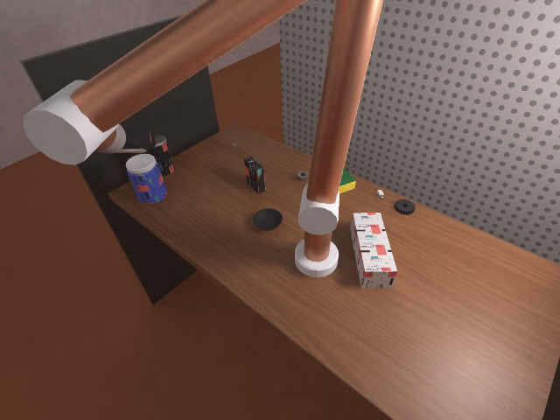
> What's the camera's distance to the box at column 255, row 175? (Unit: centimetres) Round it.
101
> How far is the jar at column 146, row 178 to the spot at pixel column 249, row 164? (Unit: centimetres) Round it.
30
> Camera distance of the spot at pixel column 304, row 80? (Unit: centimetres) Round it.
142
> Next: the spot at pixel column 176, row 347 or the can at column 163, row 156, which is closer to the camera?
can at column 163, row 156
> Which sits further from the lens, the jar at column 146, row 178 or the spot at pixel column 362, row 241?
jar at column 146, row 178
> Is the spot at pixel column 152, row 95 at less than 60 cm from the camera? Reply YES or NO.
YES
> What distance separates the box at column 255, row 175 from the can at column 163, row 156? (Unit: centimetres) Round it.
32
> Could you tell me how far apart the spot at pixel column 304, row 80 and the spot at pixel column 480, row 247 really are? (Unit: centimetres) Round it.
94
